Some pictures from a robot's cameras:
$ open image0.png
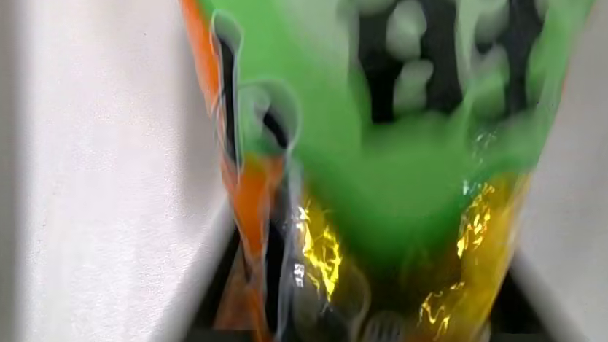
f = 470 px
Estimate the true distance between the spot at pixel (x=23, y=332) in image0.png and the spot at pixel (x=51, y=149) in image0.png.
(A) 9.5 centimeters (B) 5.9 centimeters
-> A
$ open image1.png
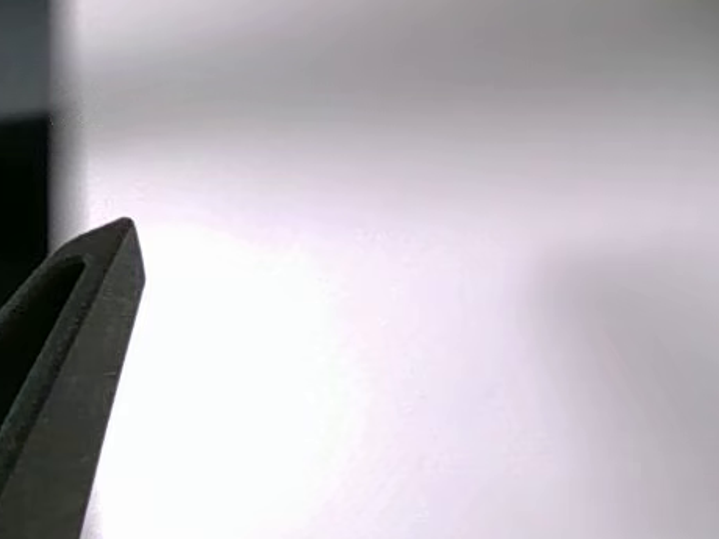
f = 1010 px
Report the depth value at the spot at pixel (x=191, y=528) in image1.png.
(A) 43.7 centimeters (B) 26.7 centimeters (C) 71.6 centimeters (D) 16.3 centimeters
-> B
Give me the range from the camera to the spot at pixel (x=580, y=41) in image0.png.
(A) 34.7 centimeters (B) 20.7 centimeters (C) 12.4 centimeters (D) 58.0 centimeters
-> B
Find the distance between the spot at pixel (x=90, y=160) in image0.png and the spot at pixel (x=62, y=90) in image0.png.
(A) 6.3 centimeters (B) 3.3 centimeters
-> B
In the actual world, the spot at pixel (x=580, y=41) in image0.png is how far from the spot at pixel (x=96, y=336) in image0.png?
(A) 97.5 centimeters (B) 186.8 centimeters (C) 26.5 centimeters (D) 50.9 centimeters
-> C
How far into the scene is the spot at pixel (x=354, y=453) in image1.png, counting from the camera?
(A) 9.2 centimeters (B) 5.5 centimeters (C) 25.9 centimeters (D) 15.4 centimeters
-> C
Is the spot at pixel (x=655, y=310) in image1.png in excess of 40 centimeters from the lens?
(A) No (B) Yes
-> A
